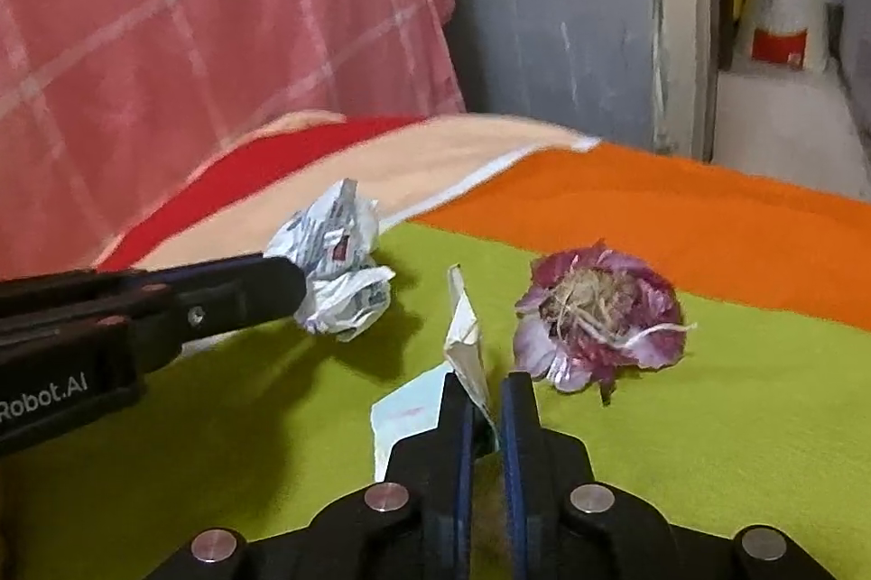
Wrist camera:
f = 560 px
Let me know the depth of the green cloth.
11.1cm
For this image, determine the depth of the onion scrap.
14.8cm
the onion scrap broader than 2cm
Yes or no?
yes
